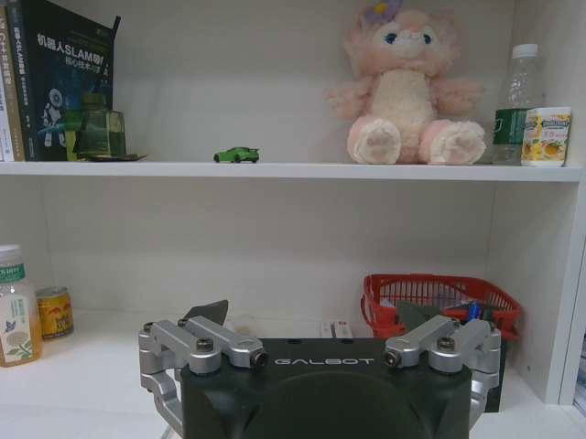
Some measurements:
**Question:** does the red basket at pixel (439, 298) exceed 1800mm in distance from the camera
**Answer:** No.

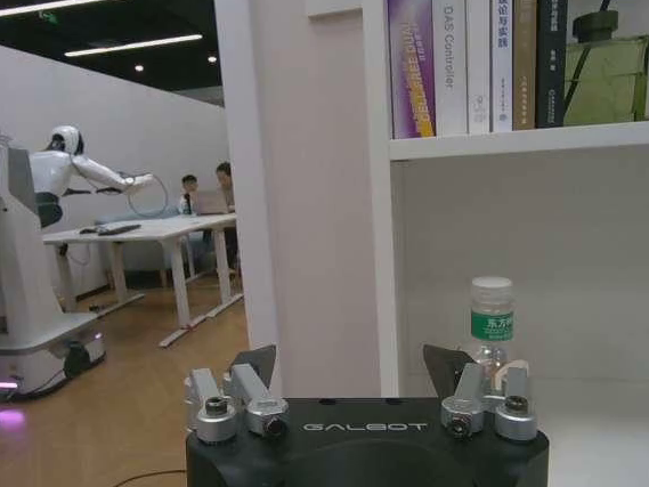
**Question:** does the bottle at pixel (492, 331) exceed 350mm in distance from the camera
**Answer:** Yes.

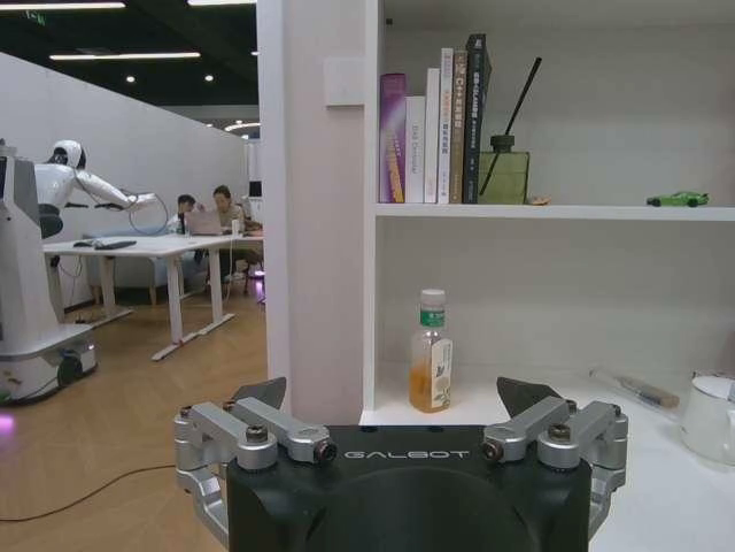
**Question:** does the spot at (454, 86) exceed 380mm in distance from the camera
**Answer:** Yes.

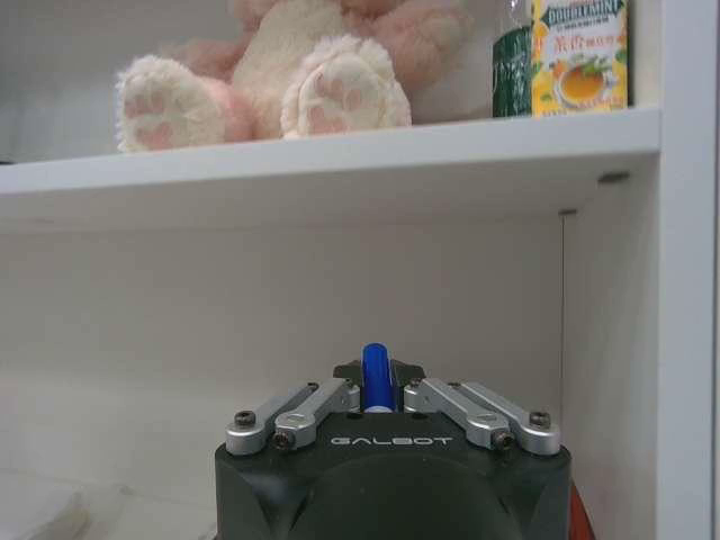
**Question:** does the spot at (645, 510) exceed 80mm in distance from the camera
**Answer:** Yes.

